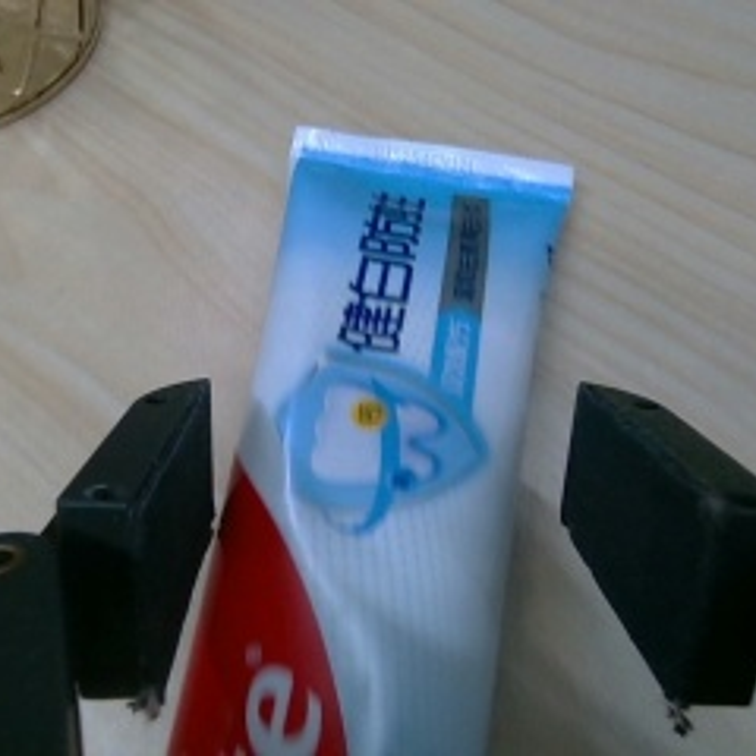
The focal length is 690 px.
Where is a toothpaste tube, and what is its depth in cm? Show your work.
Location: (351, 622)
Opposite edges: (244, 440), (515, 482)
Span in pixels = √((515 − 244)² + (482 − 440)²) = 274 px
Physical span ≈ 4.3 cm
Distance from the camera = focal length × physical span / span in pixels = 690 × 4.3 / 274 = 10.8 cm
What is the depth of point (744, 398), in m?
0.12
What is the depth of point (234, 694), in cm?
10.2
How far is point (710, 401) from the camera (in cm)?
12.4
